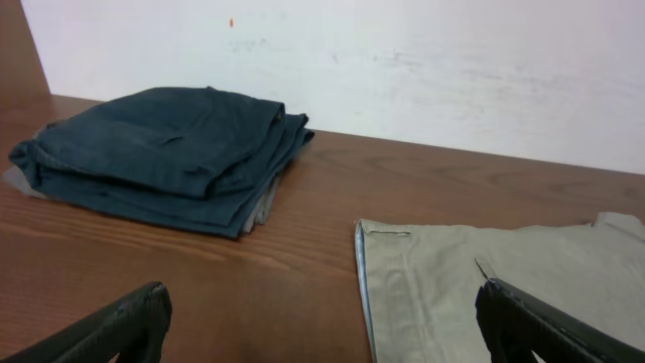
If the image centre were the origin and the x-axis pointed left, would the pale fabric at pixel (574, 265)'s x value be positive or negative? negative
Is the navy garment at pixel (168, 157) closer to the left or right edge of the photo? left
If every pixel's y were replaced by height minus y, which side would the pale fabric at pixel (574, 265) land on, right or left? right
